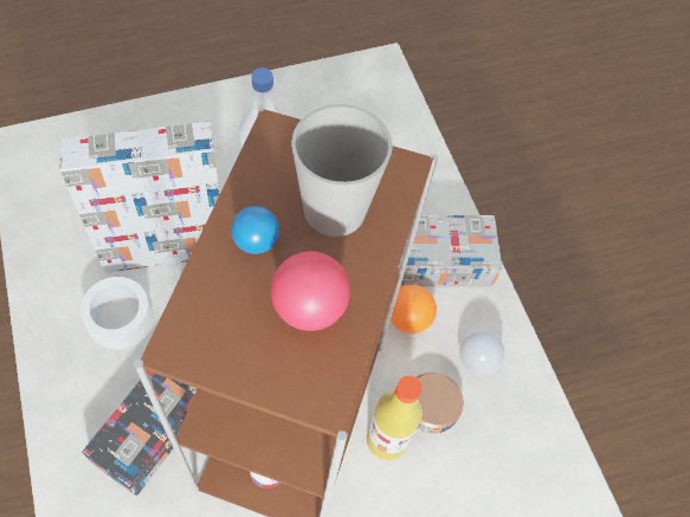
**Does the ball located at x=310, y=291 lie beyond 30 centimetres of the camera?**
yep

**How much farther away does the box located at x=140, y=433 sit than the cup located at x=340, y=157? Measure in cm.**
33.8

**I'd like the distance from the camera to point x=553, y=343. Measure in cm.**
205.8

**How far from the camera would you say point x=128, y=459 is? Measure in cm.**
102.9

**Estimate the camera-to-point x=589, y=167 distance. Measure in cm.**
234.3

